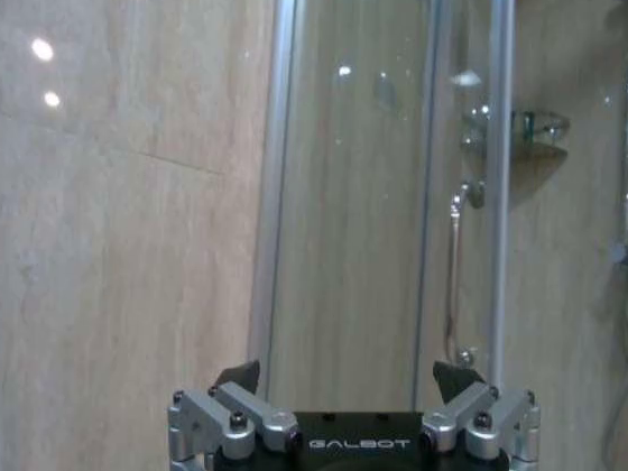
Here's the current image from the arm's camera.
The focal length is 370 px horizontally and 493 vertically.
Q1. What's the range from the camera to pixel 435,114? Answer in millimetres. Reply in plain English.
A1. From the lens, pixel 435,114 is about 431 millimetres away.

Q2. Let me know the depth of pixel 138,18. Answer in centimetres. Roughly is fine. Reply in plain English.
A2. Seen from the camera, pixel 138,18 lies at a depth of 61 centimetres.

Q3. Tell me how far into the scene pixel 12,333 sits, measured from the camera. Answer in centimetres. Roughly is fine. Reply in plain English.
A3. In this image, the depth of pixel 12,333 is roughly 52 centimetres.

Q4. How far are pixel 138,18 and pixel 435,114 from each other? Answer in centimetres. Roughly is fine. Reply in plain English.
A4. In the real scene, pixel 138,18 and pixel 435,114 are separated by 49 centimetres, point to point.

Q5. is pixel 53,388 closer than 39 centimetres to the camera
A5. no

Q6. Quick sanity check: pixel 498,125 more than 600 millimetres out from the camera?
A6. no

